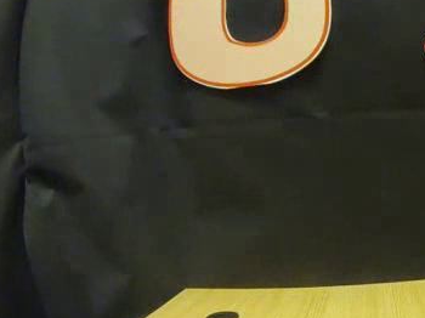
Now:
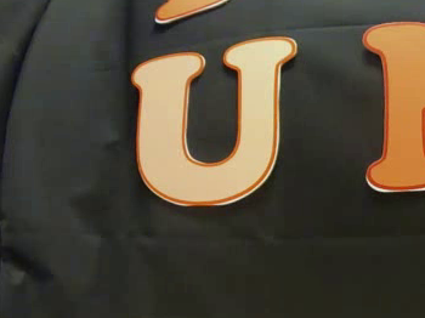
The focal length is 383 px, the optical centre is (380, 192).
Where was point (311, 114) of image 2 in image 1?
out of view
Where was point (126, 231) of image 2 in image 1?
[164, 126]
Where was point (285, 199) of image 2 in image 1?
[340, 74]
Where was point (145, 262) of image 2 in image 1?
[186, 157]
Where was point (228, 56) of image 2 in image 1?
out of view
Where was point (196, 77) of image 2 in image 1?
out of view
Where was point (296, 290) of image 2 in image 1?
[354, 170]
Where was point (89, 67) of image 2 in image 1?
out of view
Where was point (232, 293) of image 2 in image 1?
[285, 178]
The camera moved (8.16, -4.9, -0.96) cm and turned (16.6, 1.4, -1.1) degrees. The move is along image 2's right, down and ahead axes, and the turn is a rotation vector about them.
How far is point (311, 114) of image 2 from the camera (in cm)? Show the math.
Same point in image 1: out of view, so can't triangulate
Depth by eye ≈ 61.8 cm
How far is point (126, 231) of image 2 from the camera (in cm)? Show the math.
Same point in image 1: (164, 126)
Lens distortion: too large to triangulate
Depth by eye ≈ 60.7 cm
